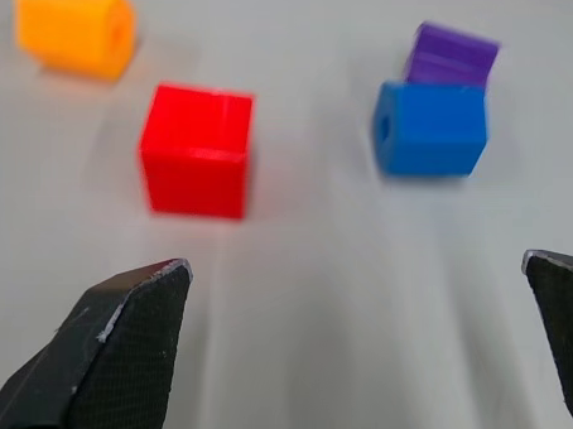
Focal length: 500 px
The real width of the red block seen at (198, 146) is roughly 2.9 cm.
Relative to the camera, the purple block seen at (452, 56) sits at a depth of 18.7 cm.
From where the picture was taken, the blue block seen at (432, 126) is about 16.2 cm away.
